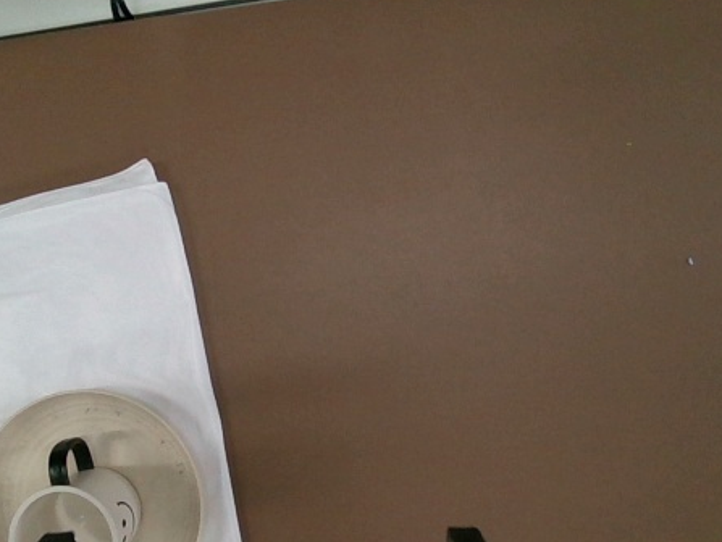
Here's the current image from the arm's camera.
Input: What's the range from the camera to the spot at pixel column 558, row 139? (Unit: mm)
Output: 636 mm.
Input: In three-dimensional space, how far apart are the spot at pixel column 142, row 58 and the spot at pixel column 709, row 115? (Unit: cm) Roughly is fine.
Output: 56 cm.
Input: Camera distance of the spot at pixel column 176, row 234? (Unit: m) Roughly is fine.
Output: 0.61 m.
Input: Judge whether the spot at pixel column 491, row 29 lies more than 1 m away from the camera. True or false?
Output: False.
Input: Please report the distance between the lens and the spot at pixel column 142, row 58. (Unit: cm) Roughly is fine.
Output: 63 cm.
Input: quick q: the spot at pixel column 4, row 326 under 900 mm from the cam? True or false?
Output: True.
